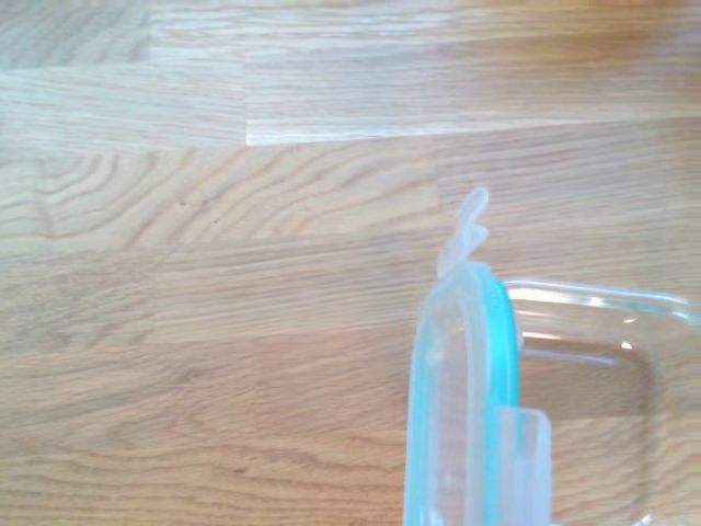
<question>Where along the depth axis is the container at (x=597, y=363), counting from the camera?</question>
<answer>~0.33 metres</answer>
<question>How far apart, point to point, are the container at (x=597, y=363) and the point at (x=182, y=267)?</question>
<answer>~0.22 metres</answer>
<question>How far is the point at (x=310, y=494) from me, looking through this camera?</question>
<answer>~0.32 metres</answer>
